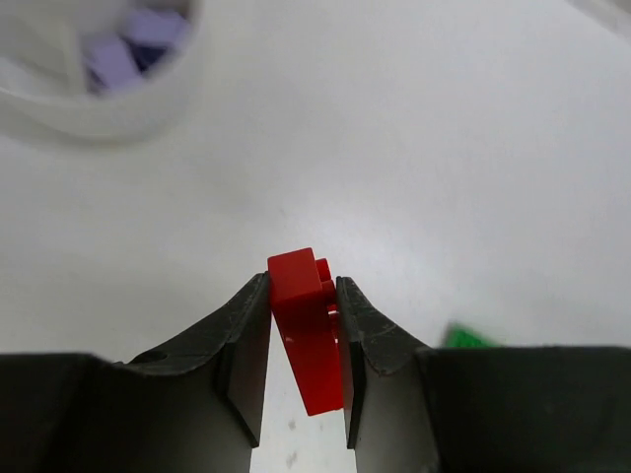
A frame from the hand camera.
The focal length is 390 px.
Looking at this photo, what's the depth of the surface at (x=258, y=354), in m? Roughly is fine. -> 0.11 m
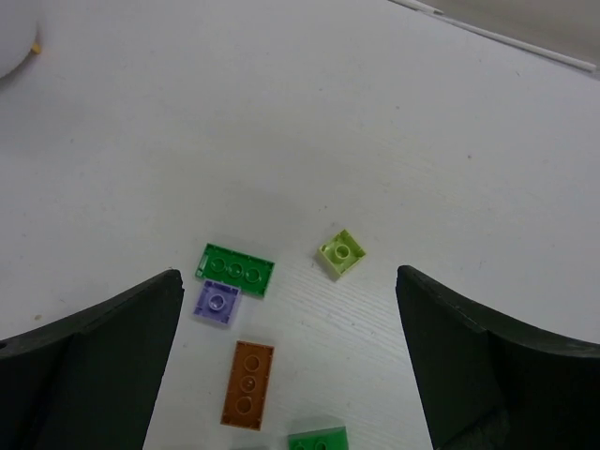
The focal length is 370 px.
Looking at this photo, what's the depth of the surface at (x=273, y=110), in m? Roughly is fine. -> 0.39 m
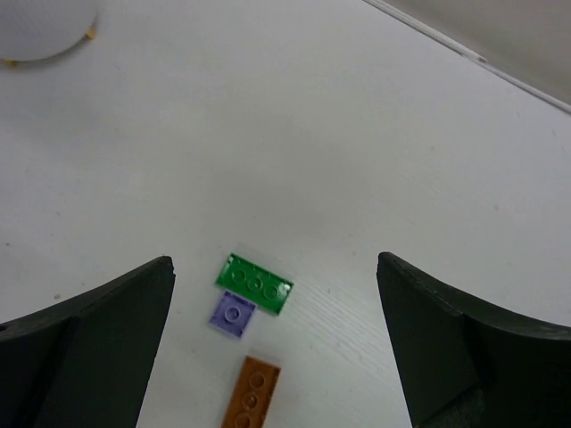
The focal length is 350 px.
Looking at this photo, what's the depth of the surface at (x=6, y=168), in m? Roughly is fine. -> 0.34 m
